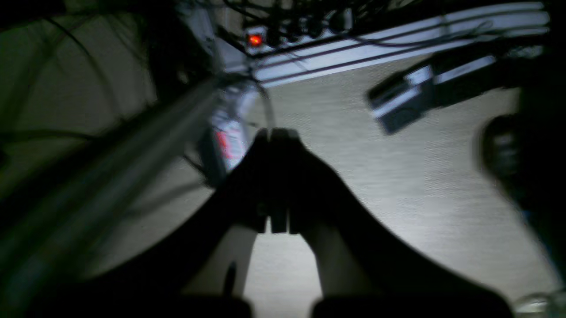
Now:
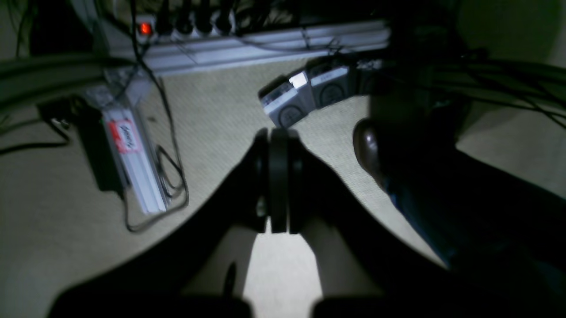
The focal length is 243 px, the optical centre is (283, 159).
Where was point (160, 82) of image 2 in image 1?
[266, 92]
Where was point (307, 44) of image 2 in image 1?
[445, 32]
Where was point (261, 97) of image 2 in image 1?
[371, 98]
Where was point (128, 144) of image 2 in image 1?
[232, 150]
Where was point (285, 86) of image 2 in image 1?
[402, 85]
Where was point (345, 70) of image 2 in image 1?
[490, 59]
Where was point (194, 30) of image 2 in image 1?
[305, 34]
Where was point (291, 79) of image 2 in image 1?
[407, 77]
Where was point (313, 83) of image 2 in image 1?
[442, 78]
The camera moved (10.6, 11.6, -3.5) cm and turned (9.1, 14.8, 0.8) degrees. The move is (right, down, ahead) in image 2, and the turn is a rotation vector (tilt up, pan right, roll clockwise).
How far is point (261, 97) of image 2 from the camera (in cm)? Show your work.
Match in image 1: (371, 98)
Lens distortion: small
Without the rotation = (371, 98) rotated by (-9.1, -14.8, -0.8) degrees = (303, 139)
Parallax in x = 303 − 261 = 42 px
Pixels from centre = 303 − 283 = 20 px
Depth = (focal length × move right − pixels from centre × move ahead) ÷ parallax = (243 × 10.6 − 20 × (-3.5)) ÷ 42 = (2575.8 − (-70)) ÷ 42 = 2645.8 ÷ 42 = 63.0 cm
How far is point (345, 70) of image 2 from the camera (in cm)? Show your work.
Match in image 1: (490, 59)
Lens distortion: small
Without the rotation = (490, 59) rotated by (-9.1, -14.8, -0.8) degrees = (392, 111)
Parallax in x = 392 − 345 = 47 px
Pixels from centre = 392 − 283 = 109 px
Depth = (focal length × move right − pixels from centre × move ahead) ÷ parallax = (243 × 10.6 − 109 × (-3.5)) ÷ 47 = (2575.8 − (-381.5)) ÷ 47 = 2957.3 ÷ 47 = 62.9 cm
